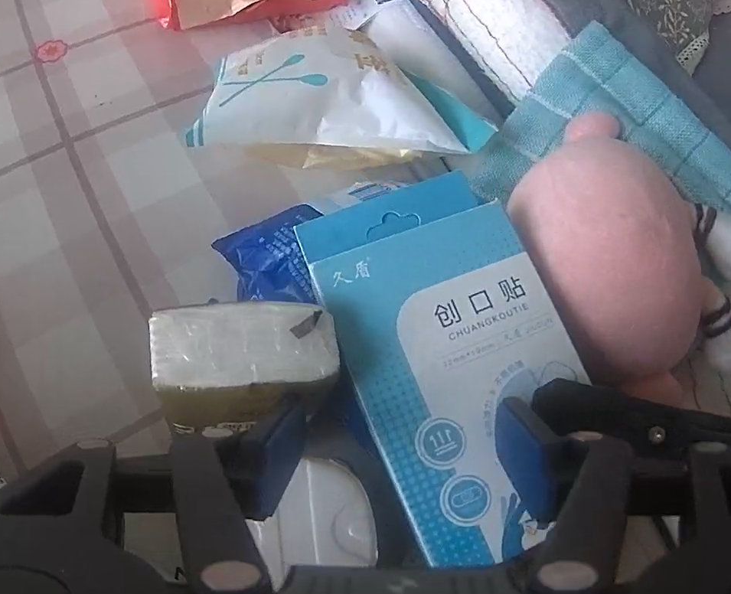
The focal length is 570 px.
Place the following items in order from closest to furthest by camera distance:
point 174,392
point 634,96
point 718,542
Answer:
point 718,542 → point 174,392 → point 634,96

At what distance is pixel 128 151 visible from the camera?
10.15 inches

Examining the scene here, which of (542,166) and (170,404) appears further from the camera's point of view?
(542,166)

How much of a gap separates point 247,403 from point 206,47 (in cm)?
22.9

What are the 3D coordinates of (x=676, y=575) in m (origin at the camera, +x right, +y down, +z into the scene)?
(0.037, 0.034, 0.055)

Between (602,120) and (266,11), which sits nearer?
(602,120)

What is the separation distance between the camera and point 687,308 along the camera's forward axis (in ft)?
0.612

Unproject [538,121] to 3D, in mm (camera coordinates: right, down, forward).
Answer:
(82, -83, 254)

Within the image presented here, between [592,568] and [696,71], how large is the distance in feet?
1.418

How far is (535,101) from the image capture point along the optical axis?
257 mm

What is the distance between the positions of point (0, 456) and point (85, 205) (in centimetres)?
11.9

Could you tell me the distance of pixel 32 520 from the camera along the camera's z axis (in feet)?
0.217

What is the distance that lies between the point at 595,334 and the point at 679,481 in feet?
0.357

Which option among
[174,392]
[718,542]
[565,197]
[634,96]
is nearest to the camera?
[718,542]

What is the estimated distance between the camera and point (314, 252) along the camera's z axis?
0.183 meters

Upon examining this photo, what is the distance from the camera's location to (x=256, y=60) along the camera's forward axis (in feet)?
0.773

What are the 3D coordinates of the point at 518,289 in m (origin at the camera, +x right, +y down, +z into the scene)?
(0.049, -0.002, 0.178)

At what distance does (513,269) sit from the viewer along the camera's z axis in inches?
7.08

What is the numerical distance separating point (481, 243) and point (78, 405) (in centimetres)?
16.5

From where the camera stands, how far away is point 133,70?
0.279 metres

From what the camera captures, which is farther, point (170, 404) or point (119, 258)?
point (119, 258)

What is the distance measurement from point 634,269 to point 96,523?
0.176m

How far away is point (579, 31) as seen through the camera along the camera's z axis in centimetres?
26.1
